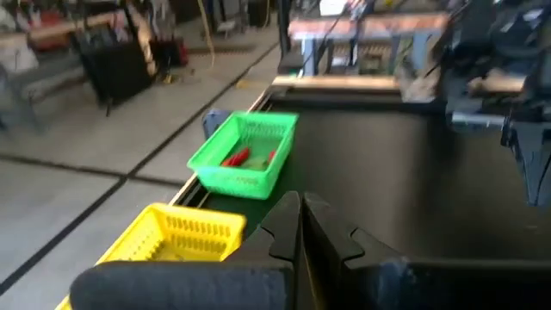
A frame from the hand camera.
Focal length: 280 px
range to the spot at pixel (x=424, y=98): 54.1 centimetres
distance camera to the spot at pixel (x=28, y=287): 127.9 centimetres
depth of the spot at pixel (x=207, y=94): 314.4 centimetres
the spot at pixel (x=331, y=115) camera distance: 55.6 centimetres
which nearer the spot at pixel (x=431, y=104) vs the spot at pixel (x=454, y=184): the spot at pixel (x=454, y=184)
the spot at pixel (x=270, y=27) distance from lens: 514.8 centimetres
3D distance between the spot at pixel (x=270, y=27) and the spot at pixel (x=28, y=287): 501.0 centimetres
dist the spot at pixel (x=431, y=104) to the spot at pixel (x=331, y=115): 18.8 centimetres
